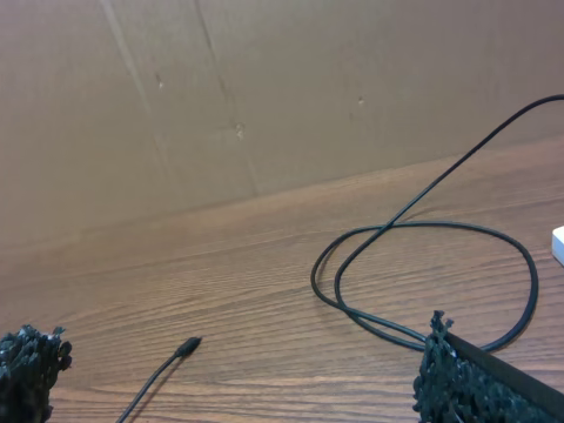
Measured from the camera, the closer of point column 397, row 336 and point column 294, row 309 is point column 397, row 336.
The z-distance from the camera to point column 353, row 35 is 54cm.
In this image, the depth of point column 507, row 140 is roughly 58cm.
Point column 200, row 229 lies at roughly 61cm from the camera.
